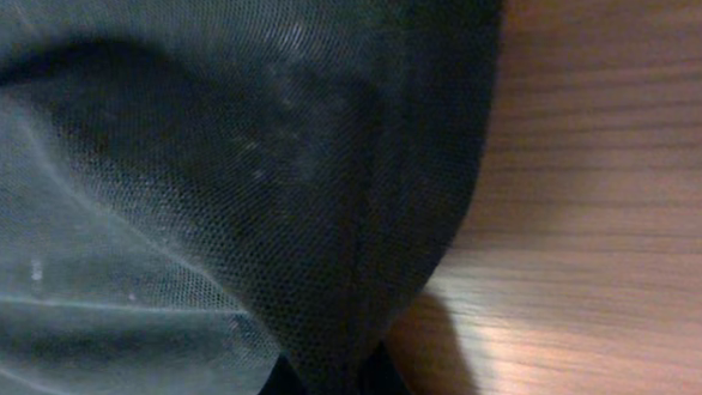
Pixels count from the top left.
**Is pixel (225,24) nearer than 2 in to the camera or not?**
no

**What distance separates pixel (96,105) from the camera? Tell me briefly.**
The camera sees pixel (96,105) at a depth of 3.6 in.

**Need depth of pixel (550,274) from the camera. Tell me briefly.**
From the lens, pixel (550,274) is about 3.5 in away.

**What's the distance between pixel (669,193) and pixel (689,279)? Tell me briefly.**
As the crow flies, pixel (669,193) to pixel (689,279) is 0.8 in.

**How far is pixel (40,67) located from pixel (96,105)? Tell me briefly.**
Between pixel (40,67) and pixel (96,105), the distance is 0.9 in.

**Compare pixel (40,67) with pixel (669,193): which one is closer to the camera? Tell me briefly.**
Weighing pixel (40,67) against pixel (669,193) for camera distance, the nearer is pixel (669,193).

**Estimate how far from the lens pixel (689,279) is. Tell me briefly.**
The estimated depth of pixel (689,279) from the camera is 3.2 in.

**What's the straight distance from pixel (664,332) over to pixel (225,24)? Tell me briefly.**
The direct distance between pixel (664,332) and pixel (225,24) works out to 4.6 in.

